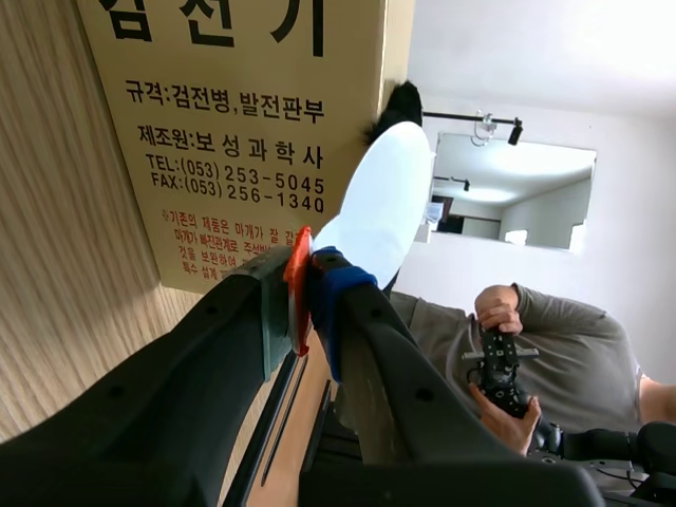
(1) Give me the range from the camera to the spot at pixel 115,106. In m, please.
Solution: About 0.149 metres.
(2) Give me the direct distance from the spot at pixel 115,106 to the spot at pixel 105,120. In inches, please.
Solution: About 0.4 inches.
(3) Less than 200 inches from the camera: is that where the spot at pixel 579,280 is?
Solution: Yes.
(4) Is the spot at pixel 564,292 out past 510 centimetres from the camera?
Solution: No.
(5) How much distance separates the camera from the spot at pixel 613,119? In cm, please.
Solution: About 226.4 centimetres.
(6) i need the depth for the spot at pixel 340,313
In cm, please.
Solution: About 9.9 centimetres.
